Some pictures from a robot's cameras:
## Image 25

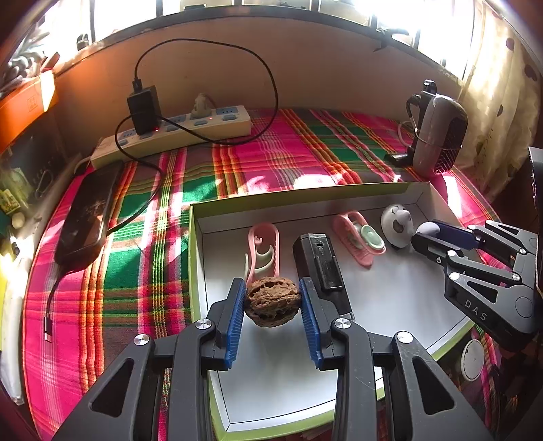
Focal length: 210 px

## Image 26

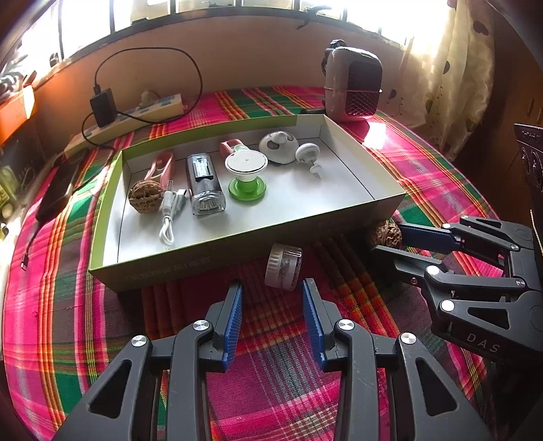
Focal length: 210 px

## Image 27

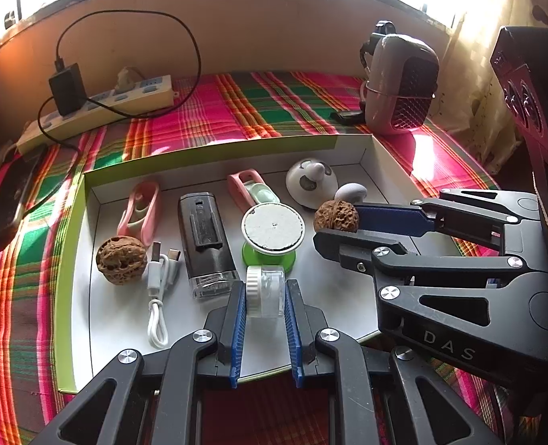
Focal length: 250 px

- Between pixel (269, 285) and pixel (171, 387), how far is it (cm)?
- ~6.7 centimetres
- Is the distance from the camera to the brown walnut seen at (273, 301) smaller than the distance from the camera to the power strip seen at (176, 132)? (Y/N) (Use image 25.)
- Y.
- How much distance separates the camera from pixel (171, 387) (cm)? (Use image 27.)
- That's 5.2 centimetres.
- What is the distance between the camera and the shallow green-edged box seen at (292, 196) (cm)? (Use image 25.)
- 15.5 centimetres.
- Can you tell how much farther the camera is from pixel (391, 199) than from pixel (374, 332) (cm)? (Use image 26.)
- My estimate is 3.5 centimetres.
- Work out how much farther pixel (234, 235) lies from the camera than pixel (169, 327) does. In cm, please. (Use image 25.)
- 4.6 centimetres more distance.
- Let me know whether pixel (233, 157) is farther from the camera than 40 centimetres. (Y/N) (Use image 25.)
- N.
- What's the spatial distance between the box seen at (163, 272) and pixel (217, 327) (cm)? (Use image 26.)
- 6.2 centimetres
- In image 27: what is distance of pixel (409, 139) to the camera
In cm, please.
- That's 28.9 centimetres.
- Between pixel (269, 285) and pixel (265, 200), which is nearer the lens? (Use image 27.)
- Should be pixel (269, 285).
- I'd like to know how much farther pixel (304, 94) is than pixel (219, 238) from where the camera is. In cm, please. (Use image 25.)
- Pixel (304, 94) is 19.2 centimetres farther back.
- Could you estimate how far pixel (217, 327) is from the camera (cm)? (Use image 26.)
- I'd say 7.6 centimetres.
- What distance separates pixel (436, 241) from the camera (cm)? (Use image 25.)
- The camera is 13.4 centimetres from pixel (436, 241).
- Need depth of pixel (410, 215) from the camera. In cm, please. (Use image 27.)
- The camera is 12.8 centimetres from pixel (410, 215).
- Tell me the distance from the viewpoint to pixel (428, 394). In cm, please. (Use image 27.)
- I'd estimate 4.8 centimetres.
